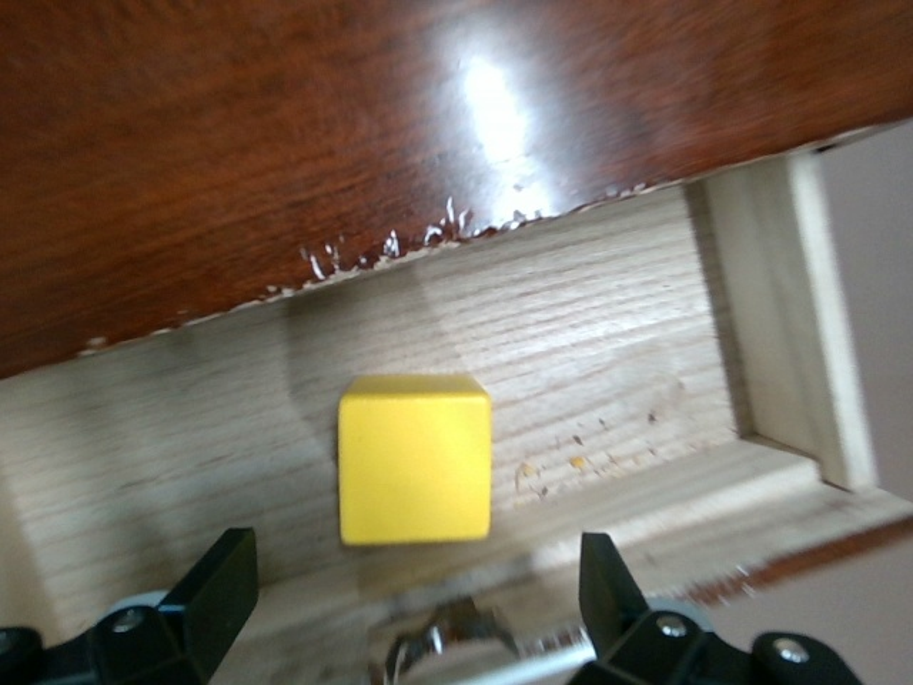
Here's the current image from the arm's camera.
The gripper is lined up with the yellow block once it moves 4 millimetres to the left and 20 millimetres up.
